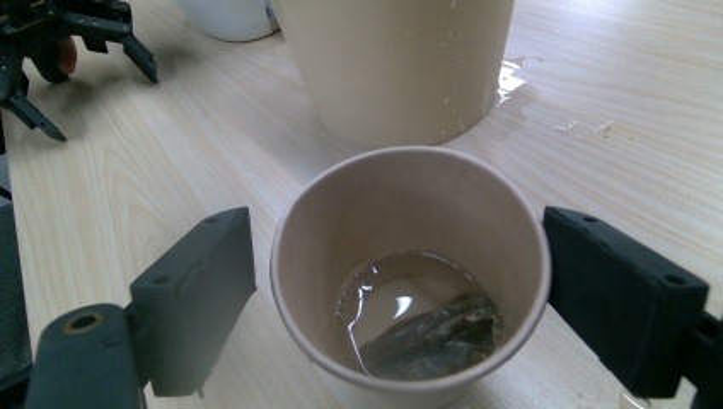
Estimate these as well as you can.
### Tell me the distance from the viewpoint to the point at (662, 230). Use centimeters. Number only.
17.6

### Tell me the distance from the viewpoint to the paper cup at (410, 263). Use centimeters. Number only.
16.2

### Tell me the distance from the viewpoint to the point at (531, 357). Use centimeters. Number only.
14.8

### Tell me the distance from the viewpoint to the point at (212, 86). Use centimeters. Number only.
33.5

